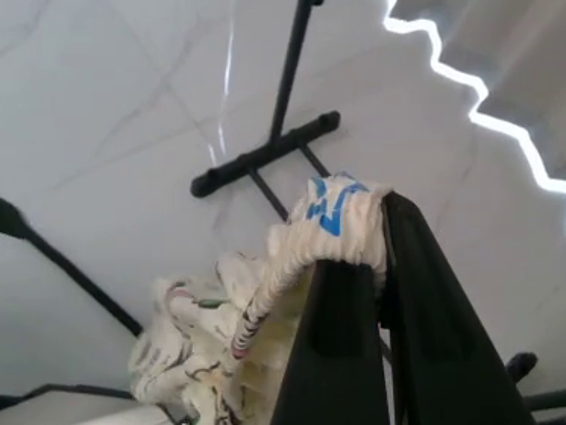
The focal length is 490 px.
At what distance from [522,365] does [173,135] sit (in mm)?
946

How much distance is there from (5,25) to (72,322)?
75.0 cm

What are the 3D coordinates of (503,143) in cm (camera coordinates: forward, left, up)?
(124.1, -57.8, 18.2)

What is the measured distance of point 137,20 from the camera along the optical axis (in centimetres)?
128.7

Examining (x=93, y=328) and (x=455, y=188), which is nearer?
(x=93, y=328)

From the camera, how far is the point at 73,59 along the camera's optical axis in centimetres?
120.8

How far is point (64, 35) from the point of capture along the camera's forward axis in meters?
1.23

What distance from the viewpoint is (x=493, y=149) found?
1.24m

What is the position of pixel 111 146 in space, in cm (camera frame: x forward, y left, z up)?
(113.1, 38.0, 14.7)

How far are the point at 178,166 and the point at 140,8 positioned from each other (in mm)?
474

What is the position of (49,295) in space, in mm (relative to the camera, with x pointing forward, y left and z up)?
(963, 439, -157)

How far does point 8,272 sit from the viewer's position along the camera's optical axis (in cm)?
97.2

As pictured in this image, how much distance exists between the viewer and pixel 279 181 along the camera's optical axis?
1163mm

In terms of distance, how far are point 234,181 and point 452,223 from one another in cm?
53.4

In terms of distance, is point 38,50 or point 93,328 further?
point 38,50

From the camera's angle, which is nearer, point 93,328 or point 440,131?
point 93,328

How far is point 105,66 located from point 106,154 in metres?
0.24

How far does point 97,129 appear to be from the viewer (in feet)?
3.75

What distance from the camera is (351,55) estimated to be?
132.3 cm

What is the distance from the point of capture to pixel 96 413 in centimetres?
67.4

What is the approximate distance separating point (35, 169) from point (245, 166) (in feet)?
1.44
